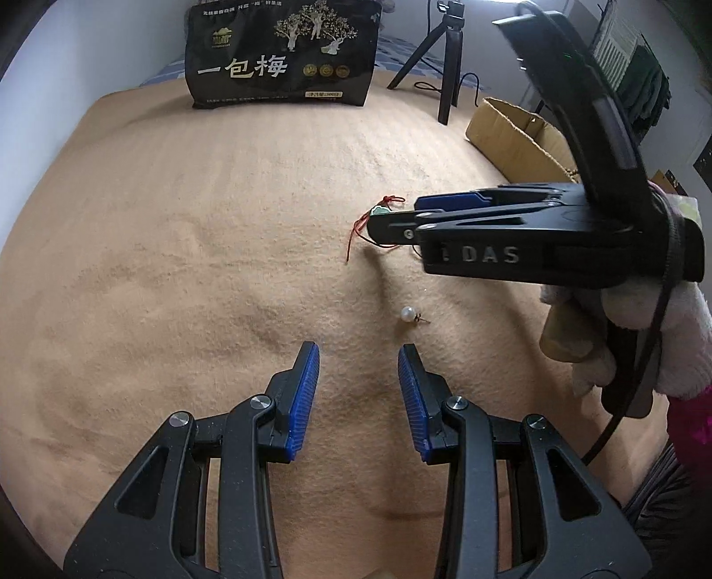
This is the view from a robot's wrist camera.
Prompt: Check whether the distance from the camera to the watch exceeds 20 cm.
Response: I can't find the watch in this picture.

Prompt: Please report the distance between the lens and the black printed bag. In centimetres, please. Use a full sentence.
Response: The distance between the lens and the black printed bag is 23.9 cm.

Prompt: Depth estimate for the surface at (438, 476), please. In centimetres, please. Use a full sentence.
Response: The surface at (438, 476) lies at roughly 10.8 cm from the camera.

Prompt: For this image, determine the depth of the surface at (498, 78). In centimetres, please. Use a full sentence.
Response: From the lens, the surface at (498, 78) is about 136.8 cm away.

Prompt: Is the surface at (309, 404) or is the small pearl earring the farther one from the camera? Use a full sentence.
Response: Of the surface at (309, 404) and the small pearl earring, the one farther from the camera is the small pearl earring.

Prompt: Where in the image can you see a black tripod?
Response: (447, 67)

